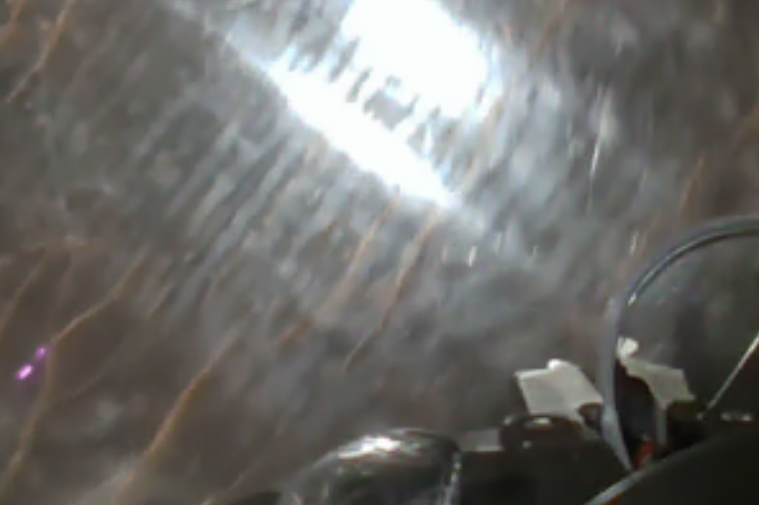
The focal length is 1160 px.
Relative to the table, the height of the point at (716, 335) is 0.7 inches.
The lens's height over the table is 15.2 inches.
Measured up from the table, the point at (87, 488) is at 0.0 inches.
